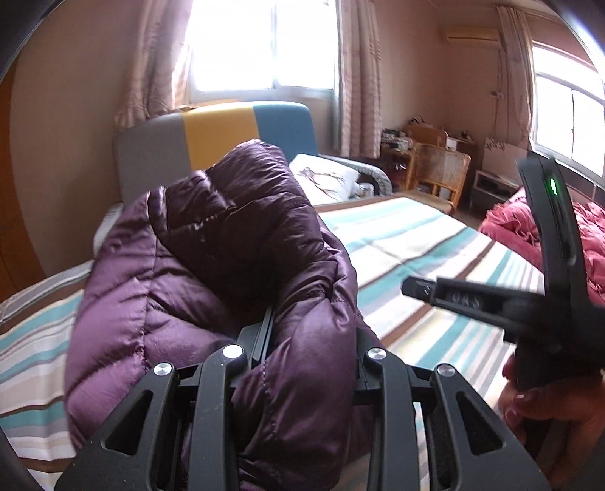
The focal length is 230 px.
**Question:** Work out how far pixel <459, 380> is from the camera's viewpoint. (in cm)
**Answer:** 5.7

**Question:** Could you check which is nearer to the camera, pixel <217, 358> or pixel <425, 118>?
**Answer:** pixel <217, 358>

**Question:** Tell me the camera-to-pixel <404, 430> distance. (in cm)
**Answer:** 4.3

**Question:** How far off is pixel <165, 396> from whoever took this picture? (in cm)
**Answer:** 5.3

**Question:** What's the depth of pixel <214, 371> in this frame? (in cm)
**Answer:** 6.8

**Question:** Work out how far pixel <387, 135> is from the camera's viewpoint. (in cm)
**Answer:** 165.3

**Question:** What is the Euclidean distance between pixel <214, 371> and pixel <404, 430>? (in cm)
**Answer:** 6.2

